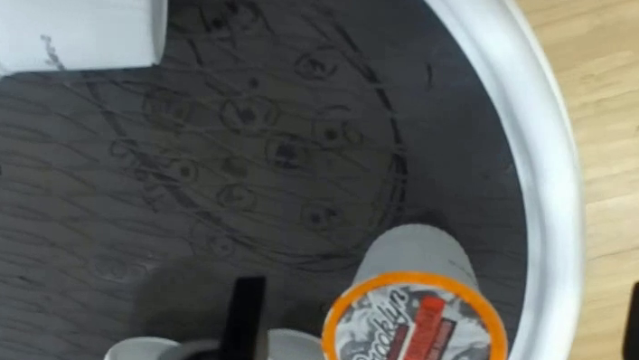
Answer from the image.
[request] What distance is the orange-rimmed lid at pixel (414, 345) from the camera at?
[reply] 18.2 centimetres from the camera.
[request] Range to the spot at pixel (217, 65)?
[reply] 20.3 centimetres, roughly.
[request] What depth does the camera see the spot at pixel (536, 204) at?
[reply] Around 20.3 centimetres.
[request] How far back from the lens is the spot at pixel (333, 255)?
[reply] Around 22.4 centimetres.
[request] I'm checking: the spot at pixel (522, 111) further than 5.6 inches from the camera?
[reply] yes
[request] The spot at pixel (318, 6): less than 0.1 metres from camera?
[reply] no
